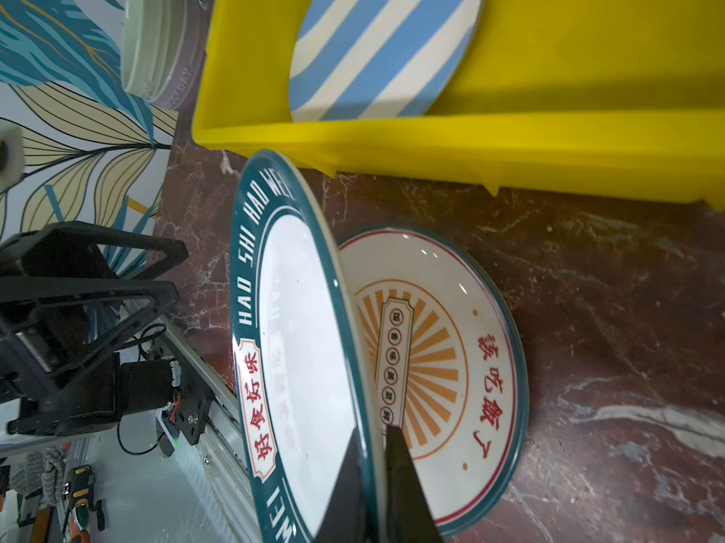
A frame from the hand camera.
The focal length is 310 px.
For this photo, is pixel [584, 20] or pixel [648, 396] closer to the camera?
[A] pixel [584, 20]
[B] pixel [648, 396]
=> [B]
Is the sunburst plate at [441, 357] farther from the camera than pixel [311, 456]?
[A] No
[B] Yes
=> [B]
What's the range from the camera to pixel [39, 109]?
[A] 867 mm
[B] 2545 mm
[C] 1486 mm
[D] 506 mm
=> [D]
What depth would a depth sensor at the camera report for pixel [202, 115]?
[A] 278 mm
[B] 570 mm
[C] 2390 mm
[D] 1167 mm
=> [A]
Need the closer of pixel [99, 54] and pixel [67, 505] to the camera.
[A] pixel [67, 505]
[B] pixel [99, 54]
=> [B]
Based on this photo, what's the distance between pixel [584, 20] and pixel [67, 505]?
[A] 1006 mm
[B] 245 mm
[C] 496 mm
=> [A]
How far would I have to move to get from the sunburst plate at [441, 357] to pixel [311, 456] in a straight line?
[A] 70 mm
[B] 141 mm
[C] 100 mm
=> [C]
